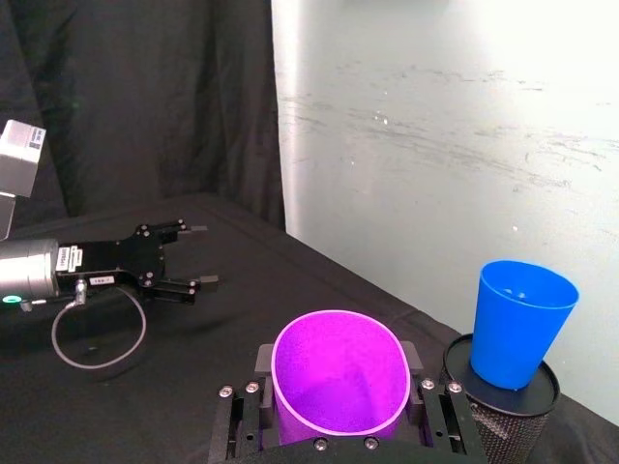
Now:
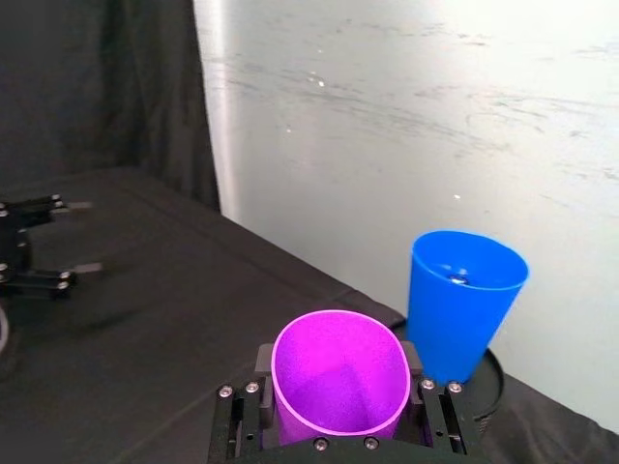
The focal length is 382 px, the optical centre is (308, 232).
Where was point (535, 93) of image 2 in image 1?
[593, 134]
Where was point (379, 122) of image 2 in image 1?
[440, 157]
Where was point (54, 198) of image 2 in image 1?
[180, 222]
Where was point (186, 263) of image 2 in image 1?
[269, 280]
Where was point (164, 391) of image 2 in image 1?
hidden
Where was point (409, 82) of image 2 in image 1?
[470, 122]
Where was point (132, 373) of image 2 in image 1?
[235, 367]
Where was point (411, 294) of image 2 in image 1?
[478, 311]
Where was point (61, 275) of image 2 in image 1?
[190, 284]
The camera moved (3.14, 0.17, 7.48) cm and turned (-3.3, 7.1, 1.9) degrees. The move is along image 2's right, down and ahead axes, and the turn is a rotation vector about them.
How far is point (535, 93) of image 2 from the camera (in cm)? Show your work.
Same point in image 1: (593, 134)
Lens distortion: small
With the camera's turn undone = (593, 134) rotated by (3.3, -7.1, -1.9) degrees = (526, 111)
Disparity in y = 111 - 93 = 18 px
Pixels from centre = 111 - 232 = -121 px
Depth = (focal length * move down - pixels from centre * move ahead) / disparity = (382 * 0.17 - (-121) * 7.48) / 18 = (64.94 - (-905.08)) / 18 = 970.02 / 18 = 53.9 cm
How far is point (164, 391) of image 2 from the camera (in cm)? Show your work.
Same point in image 1: hidden, so can't triangulate
Depth by eye ≈ 32.6 cm
